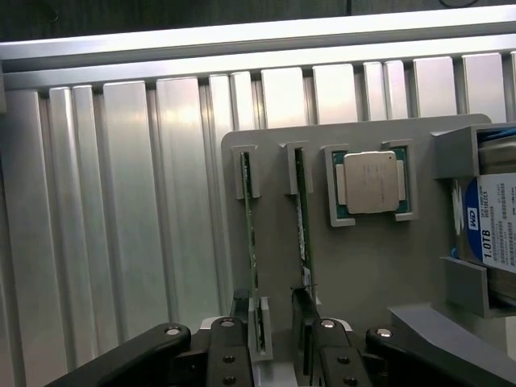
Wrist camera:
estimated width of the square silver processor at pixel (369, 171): 4 cm
